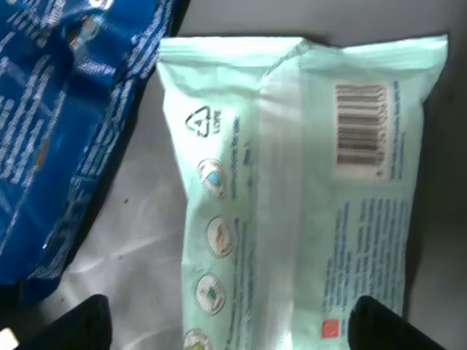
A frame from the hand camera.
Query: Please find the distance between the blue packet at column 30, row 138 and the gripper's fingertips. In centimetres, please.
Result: Straight-line range from the fingertips to the blue packet at column 30, row 138: 7.9 centimetres.
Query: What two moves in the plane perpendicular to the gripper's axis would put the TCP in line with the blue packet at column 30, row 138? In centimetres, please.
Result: The in-plane displacement from the gripper axis to the blue packet at column 30, row 138 amounts to 6.0 centimetres left and 3.5 centimetres up.
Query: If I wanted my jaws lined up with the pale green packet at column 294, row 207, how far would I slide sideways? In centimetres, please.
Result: Lining my fingers up with the pale green packet at column 294, row 207 takes a sideways move of 1.9 centimetres right.
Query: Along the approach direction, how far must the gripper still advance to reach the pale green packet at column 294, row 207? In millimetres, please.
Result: Looking down the gripper's axis, the fingertips are behind the pale green packet at column 294, row 207 by 20 millimetres.
